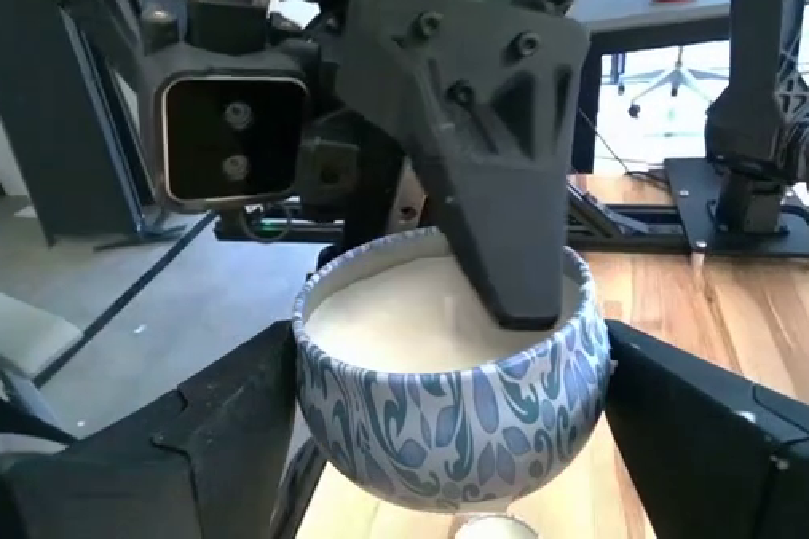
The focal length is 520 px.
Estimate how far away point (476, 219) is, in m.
0.11
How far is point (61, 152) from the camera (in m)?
2.46
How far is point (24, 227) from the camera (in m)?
2.89
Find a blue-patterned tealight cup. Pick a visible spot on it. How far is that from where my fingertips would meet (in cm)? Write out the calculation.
Where the fingertips would meet: at (456, 341), depth ≈ 10.9 cm
Blue-patterned tealight cup: at (452, 440), depth ≈ 7.9 cm
Ahead = object depth − fingertip depth = 7.9 − 10.9 = -3.0 cm
Right of the fingertips ≈ -0.3 cm
Down from the fingertips ≈ 1.0 cm
Total distance = √(ahead² + right² + down²) = √((-3.0)² + (-0.3)² + 1.0²) = 3.2 cm
